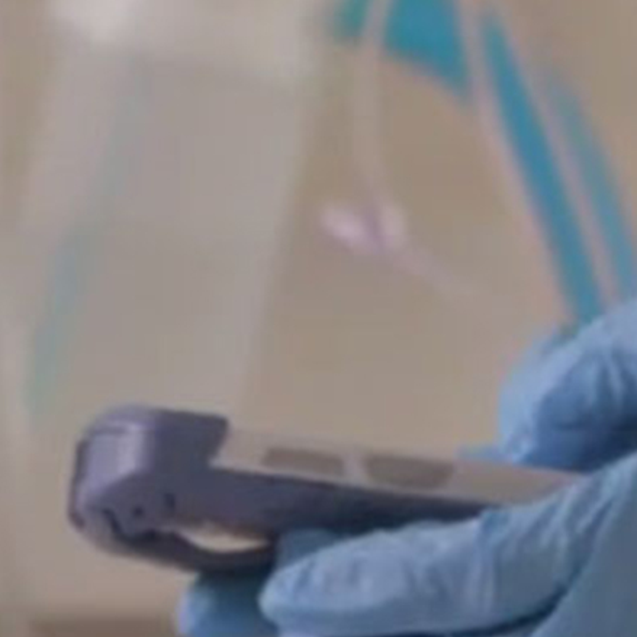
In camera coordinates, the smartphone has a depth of 76.9 cm.
